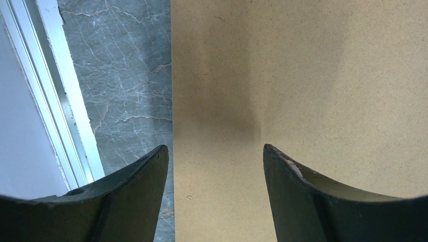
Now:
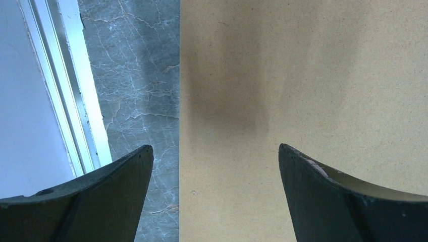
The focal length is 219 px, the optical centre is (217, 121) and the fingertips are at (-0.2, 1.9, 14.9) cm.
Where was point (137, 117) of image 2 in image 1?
[127, 120]
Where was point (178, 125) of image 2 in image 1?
[171, 128]
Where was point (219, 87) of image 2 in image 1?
[215, 88]
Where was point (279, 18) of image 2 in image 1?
[281, 12]
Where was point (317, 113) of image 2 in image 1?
[320, 115]
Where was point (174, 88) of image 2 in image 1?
[167, 89]
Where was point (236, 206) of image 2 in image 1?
[234, 210]
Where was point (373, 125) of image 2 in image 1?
[379, 127]
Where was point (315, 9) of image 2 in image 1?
[321, 2]
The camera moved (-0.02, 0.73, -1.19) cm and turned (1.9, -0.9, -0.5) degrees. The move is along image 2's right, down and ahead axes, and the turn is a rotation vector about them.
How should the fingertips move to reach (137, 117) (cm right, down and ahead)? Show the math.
Same point in image 1: (127, 120)
Lens distortion: small
Without the rotation = (127, 120) rotated by (-1.9, 0.9, 0.5) degrees = (131, 126)
Shift in y = 126 - 117 = 9 px, too small to triangulate
Estimated depth ≈ 17.6 cm
Right of the camera = (x - centre x) × depth / focal length = (137 - 217) × 17.6 / 219 = -6.4 cm
Down from the camera = (y - centre y) × depth / focal length = (117 - 121) × 17.6 / 219 = -0.3 cm
Offset = (right, down, depth) - fingertips = (-6.4, -0.3, 17.6) - (-0.2, 1.9, 14.9) = (-6.2, -2.2, 2.7) cm
Would the fingertips close on that exact spot? no
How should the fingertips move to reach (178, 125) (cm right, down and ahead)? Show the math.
Same point in image 1: (171, 128)
Lens distortion: small
Without the rotation = (171, 128) rotated by (-1.9, 0.9, 0.5) degrees = (174, 135)
Shift in y = 135 - 125 = 10 px
Pixels from centre = 135 - 121 = 14 px
Depth = (focal length × move down - pixels from centre × move ahead) / shift = (219 × 0.73 - 14 × (-1.19)) / 10 = (159.87 - (-16.66)) / 10 = 176.53 / 10 = 17.7 cm
Right of the camera = (x - centre x) × depth / focal length = (178 - 217) × 17.7 / 219 = -3.2 cm
Down from the camera = (y - centre y) × depth / focal length = (125 - 121) × 17.7 / 219 = 0.3 cm
Offset = (right, down, depth) - fingertips = (-3.2, 0.3, 17.7) - (-0.2, 1.9, 14.9) = (-3.0, -1.6, 2.8) cm
Would the fingertips close on that exact spot? no
